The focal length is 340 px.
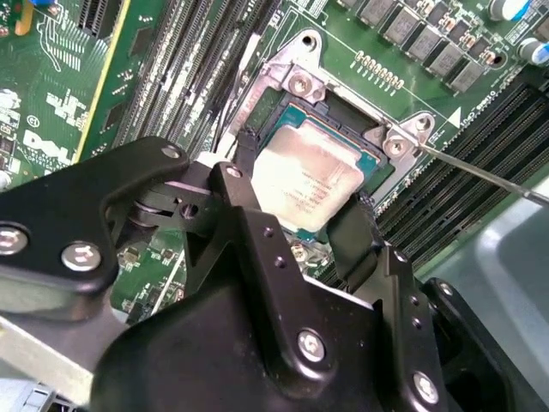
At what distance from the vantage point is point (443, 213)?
0.518 ft

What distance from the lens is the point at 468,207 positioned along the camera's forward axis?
6.11 inches

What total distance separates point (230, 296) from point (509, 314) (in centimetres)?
12.7

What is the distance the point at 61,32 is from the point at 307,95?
9.4 cm

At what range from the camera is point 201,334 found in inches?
2.41

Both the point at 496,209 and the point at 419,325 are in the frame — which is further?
the point at 496,209

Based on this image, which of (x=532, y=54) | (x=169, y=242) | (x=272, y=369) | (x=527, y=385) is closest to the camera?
(x=272, y=369)

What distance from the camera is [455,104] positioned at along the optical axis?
132 millimetres

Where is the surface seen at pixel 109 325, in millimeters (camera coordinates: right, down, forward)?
(-30, 22, 62)

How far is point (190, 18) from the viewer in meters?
0.118

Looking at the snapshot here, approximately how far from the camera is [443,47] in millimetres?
116

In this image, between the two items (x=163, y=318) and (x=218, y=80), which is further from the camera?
(x=218, y=80)

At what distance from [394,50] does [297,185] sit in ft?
0.207

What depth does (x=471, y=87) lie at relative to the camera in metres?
0.128

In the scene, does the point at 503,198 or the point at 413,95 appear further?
the point at 503,198

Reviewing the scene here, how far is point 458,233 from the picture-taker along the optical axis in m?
0.164

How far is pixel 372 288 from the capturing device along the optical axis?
0.106 meters

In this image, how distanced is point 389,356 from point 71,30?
14.8 cm

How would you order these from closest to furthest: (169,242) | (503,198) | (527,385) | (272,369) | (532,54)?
(272,369), (527,385), (532,54), (503,198), (169,242)

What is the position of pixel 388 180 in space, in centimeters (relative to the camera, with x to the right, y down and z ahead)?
(5.1, -1.0, 15.0)

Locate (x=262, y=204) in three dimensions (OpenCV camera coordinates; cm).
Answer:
(-0.5, 0.0, 15.3)

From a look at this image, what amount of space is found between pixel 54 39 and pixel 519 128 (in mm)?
182

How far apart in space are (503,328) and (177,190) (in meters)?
0.138
